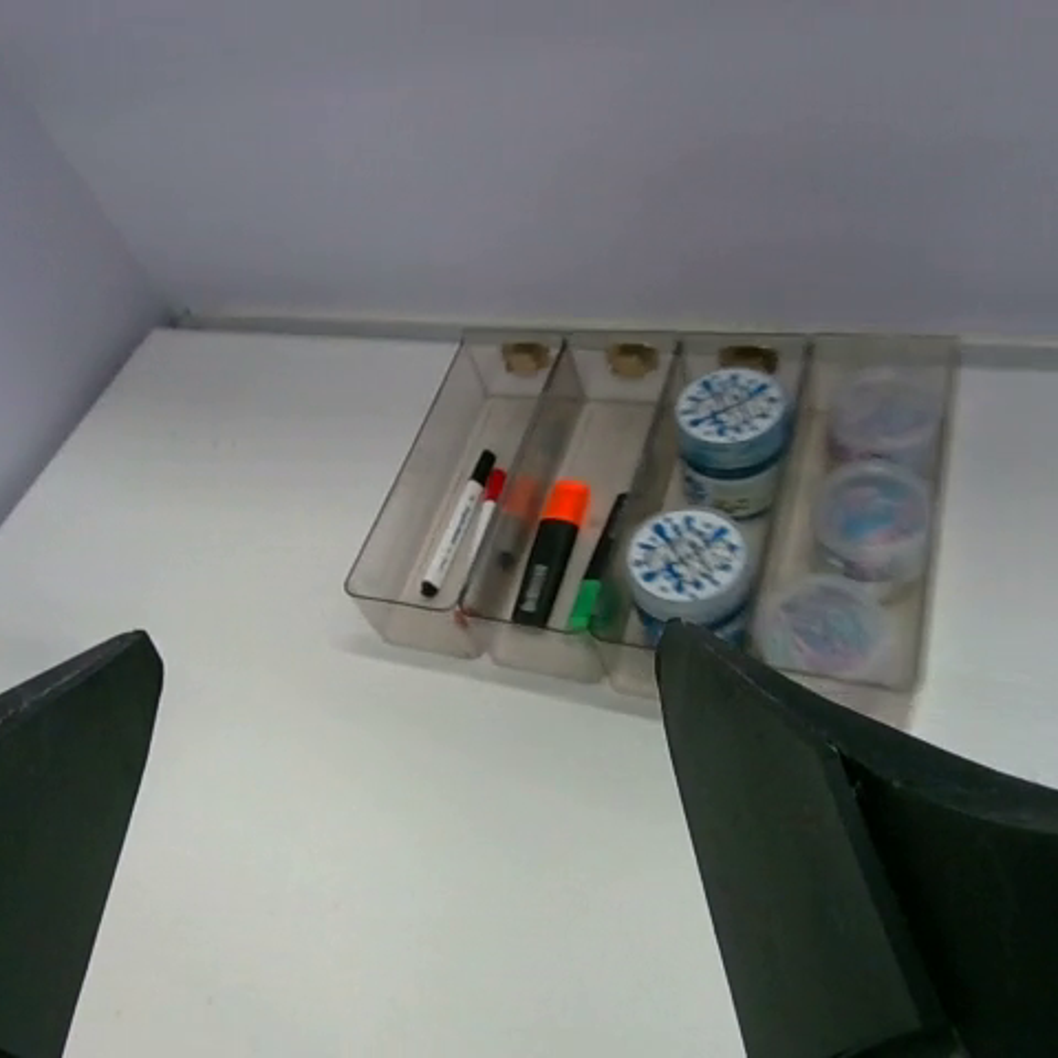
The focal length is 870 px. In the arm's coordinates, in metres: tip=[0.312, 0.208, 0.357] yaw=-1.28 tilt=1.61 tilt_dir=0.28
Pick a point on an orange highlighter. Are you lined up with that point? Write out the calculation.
Orange highlighter: at (567, 505)
Spot straight below the gripper: (671, 1051)
Error right in the picture ~ -0.006 m
Error up in the picture ~ 0.307 m
Picture right, in the arm's axes = (cos(yaw), sin(yaw)) = (cos(-1.28), sin(-1.28)) = (0.287, -0.958)
Picture up, in the arm's axes = (-sin(yaw), cos(yaw)) = (0.958, 0.287)
Move = error right * picture right + error up * picture up = -0.006 * (0.287, -0.958) + 0.307 * (0.958, 0.287) = (0.292, 0.094) m
Target = tip + move = (0.312, 0.208) + (0.292, 0.094) = (0.604, 0.302) m
Distance to move = sqrt(0.292**2 + 0.094**2) = 0.307 m
Lined up (within 0.02 m)? 0.307 >= 0.02, so no
